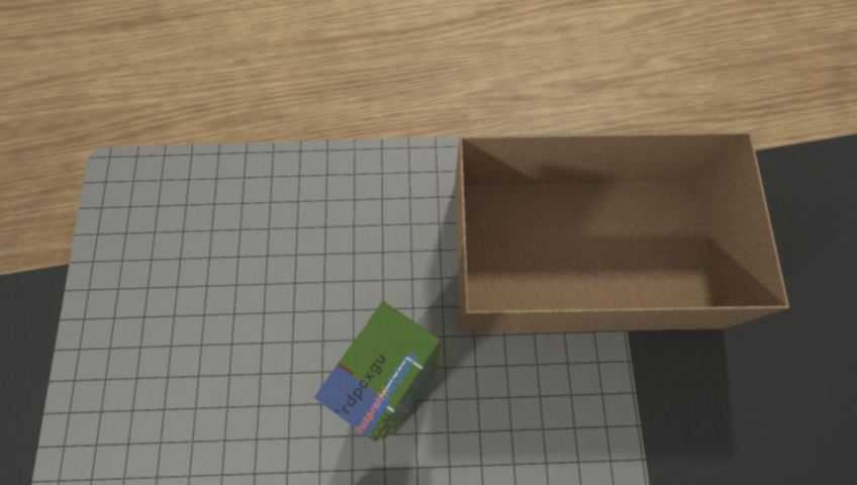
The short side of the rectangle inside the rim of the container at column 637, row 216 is 0.150 m.
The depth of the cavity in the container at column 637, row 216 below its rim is 0.099 m.
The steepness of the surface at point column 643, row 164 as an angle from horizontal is 90 deg.
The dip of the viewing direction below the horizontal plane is 72 deg.
